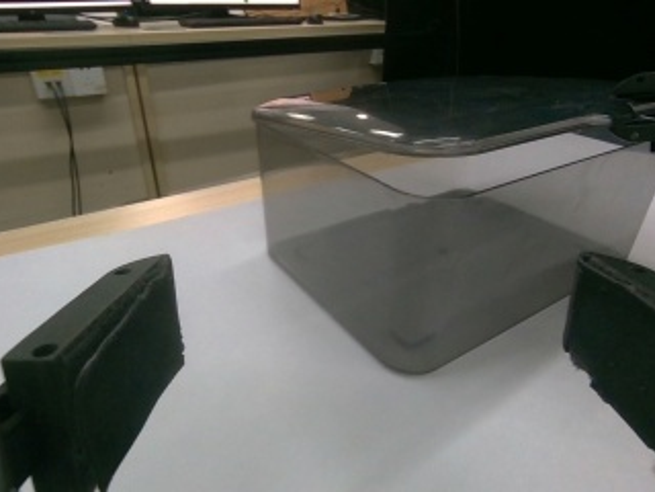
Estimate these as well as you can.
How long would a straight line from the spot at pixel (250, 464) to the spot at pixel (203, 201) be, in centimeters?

The distance is about 32.2 centimeters.

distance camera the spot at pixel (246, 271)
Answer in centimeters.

I'd estimate 30.6 centimeters.

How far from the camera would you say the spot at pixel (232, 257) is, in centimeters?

Somewhere near 32.3 centimeters.

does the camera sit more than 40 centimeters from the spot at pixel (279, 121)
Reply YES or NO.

NO

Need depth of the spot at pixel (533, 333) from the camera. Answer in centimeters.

That's 25.3 centimeters.

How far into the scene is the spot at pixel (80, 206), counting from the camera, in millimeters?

Roughly 1338 millimeters.

